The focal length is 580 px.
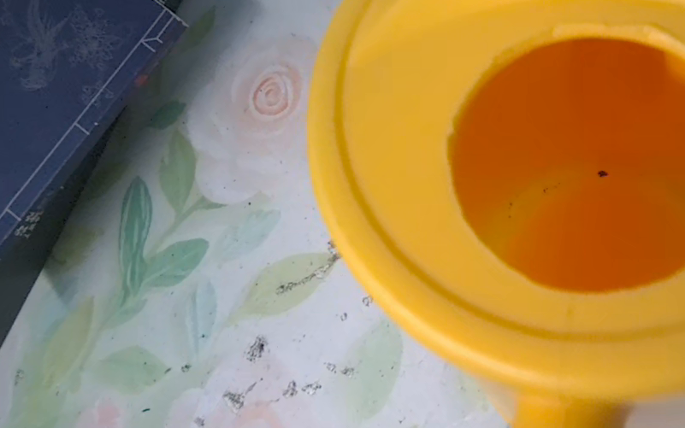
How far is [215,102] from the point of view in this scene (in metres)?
0.379

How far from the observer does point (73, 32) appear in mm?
350

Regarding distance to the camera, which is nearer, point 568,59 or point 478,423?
point 568,59

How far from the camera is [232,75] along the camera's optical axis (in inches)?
14.85

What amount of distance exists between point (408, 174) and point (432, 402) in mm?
203

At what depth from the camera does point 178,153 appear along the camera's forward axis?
1.264 feet

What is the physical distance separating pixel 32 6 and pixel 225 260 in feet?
0.511

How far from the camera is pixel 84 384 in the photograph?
38.0cm

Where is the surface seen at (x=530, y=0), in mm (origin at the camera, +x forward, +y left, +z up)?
(85, -29, 32)

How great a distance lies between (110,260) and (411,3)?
0.335m

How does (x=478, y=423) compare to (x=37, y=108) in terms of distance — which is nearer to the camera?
(x=478, y=423)

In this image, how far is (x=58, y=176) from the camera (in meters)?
0.349

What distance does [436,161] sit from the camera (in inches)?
3.09

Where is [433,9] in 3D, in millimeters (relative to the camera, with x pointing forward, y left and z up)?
(89, -14, 30)

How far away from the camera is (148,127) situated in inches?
15.92

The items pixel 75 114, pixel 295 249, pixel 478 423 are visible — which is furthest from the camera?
pixel 75 114

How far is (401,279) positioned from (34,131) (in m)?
0.321

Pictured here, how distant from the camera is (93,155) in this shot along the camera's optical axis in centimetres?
41.5

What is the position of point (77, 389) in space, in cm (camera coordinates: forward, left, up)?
(38.2, 13.1, -8.6)

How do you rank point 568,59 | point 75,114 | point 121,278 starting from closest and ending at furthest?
point 568,59 < point 75,114 < point 121,278

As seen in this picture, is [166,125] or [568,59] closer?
[568,59]

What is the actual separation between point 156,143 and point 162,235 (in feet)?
0.184

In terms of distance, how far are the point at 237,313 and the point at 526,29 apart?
0.271 meters
